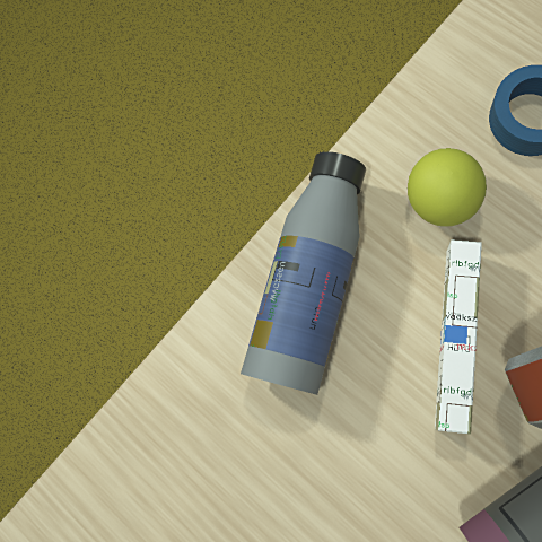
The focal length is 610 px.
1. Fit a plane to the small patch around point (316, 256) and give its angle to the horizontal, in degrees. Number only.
13
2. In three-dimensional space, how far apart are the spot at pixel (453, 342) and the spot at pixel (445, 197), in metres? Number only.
0.075
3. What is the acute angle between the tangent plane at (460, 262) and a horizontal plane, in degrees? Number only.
0
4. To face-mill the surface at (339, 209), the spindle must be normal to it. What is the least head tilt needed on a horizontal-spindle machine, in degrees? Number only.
57
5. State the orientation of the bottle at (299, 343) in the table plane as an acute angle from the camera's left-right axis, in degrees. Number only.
74
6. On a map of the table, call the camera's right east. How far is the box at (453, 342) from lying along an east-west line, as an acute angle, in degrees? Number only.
83
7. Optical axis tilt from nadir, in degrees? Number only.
16
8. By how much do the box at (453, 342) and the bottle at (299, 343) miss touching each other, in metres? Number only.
0.049
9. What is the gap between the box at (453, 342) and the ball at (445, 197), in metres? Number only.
0.010
